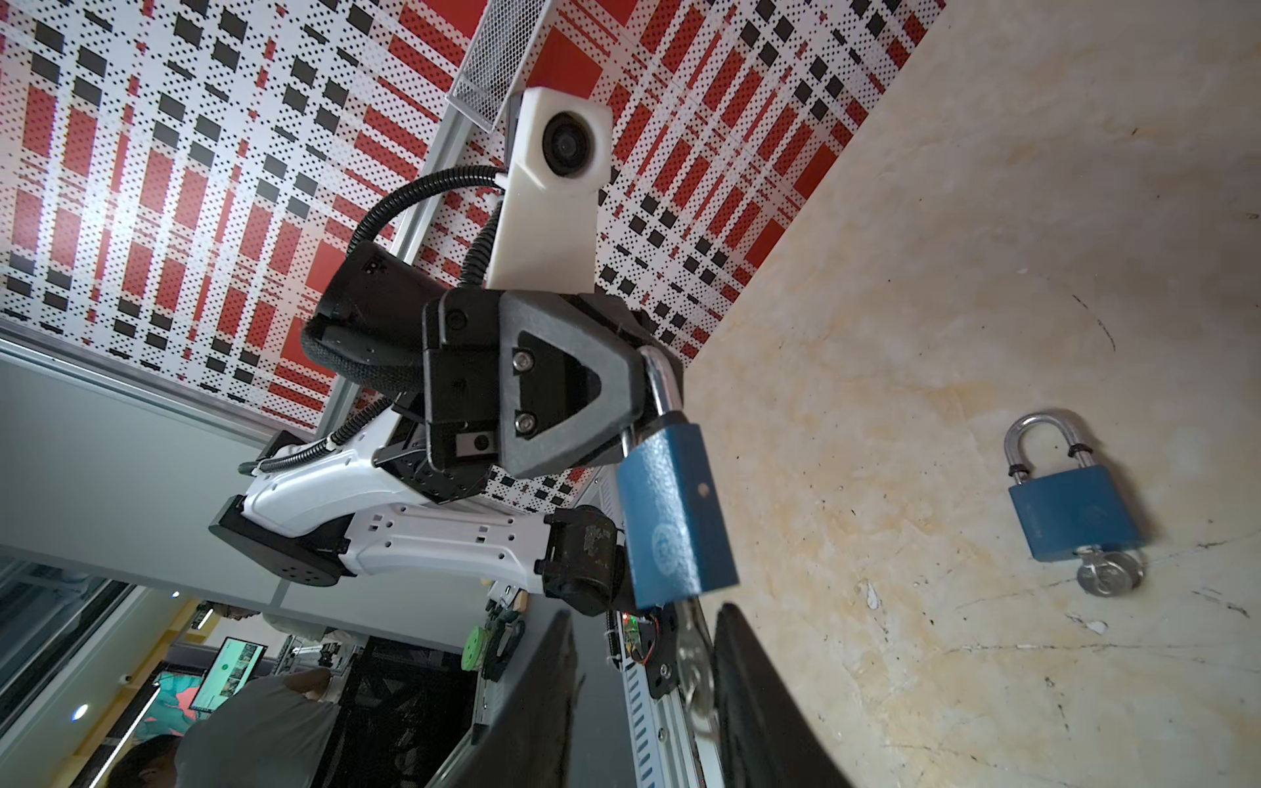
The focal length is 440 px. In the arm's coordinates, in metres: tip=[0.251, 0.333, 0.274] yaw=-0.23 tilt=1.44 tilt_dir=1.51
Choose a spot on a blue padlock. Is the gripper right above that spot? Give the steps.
Blue padlock: at (675, 519)
Going straight down, the gripper lands: below the picture
Gap right in the picture ≈ 0.018 m
Gap up in the picture ≈ 0.016 m
Picture right, in the arm's axes = (cos(yaw), sin(yaw)) = (cos(-0.23), sin(-0.23)) = (0.974, -0.228)
Picture up, in the arm's axes = (-sin(yaw), cos(yaw)) = (0.228, 0.974)
Move = gap right * picture right + gap up * picture up = 0.018 * (0.974, -0.228) + 0.016 * (0.228, 0.974) = (0.021, 0.011) m
Target = tip + move = (0.251, 0.333) + (0.021, 0.011) = (0.272, 0.344) m
Distance to move = sqrt(0.021^2 + 0.011^2) = 0.024 m
Lined up (within 0.02 m)? 0.024 >= 0.02, so no
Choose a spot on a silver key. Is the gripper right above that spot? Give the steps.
Silver key: at (693, 655)
Going straight down, the gripper lands: below the picture
Gap right in the picture ≈ -0.253 m
Gap up in the picture ≈ 0.137 m
Picture right, in the arm's axes = (cos(yaw), sin(yaw)) = (cos(-0.23), sin(-0.23)) = (0.974, -0.228)
Picture up, in the arm's axes = (-sin(yaw), cos(yaw)) = (0.228, 0.974)
Move = gap right * picture right + gap up * picture up = -0.253 * (0.974, -0.228) + 0.137 * (0.228, 0.974) = (-0.215, 0.191) m
Target = tip + move = (0.251, 0.333) + (-0.215, 0.191) = (0.036, 0.524) m
Distance to move = sqrt((-0.215)^2 + 0.191^2) = 0.288 m
Lined up (within 0.02 m)? 0.288 >= 0.02, so no
